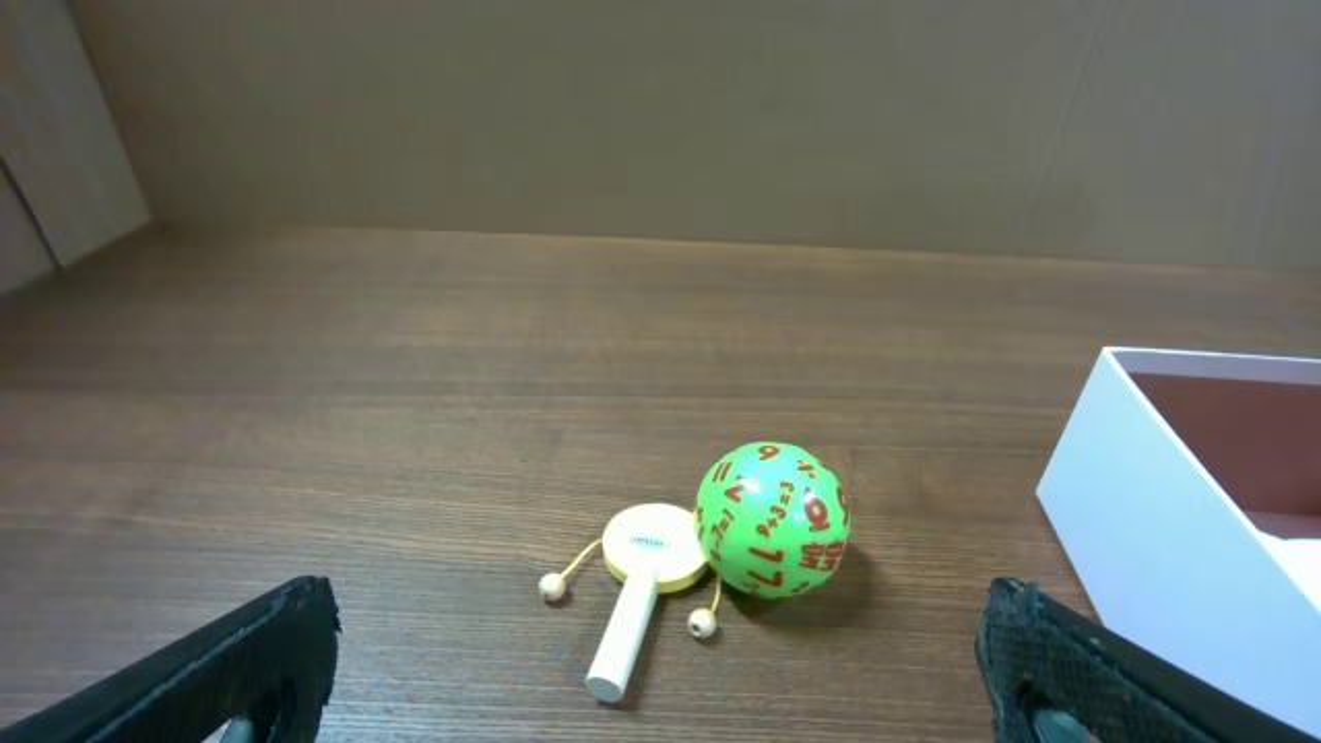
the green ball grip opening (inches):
2.4
